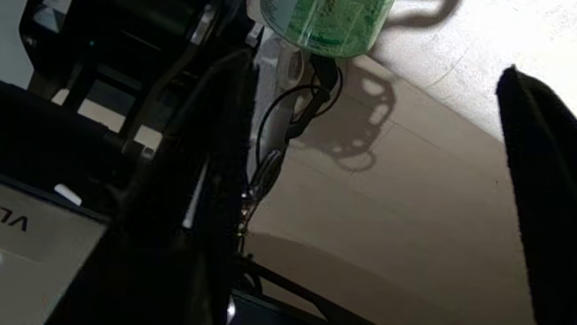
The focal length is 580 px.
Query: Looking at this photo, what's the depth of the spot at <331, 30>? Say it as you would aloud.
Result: nineteen centimetres
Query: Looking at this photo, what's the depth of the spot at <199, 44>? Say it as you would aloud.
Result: ninety-two centimetres
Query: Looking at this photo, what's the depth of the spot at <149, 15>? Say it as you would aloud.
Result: ninety-one centimetres
